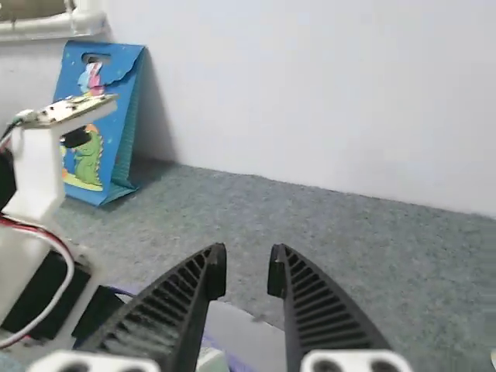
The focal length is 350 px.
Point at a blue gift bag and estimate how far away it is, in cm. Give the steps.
Location: (97, 69)
Endpoints: (91, 204), (100, 43)
Size in pixels = √((100 − 91)² + (204 − 43)²) = 161 px
Real size ≈ 27.1 cm
Distance from the camera = focal length × real size ÷ size in pixels = 350 × 27.1 ÷ 161 = 58.9 cm
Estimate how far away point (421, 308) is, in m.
0.350
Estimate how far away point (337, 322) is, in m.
0.087
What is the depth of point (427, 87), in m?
0.412
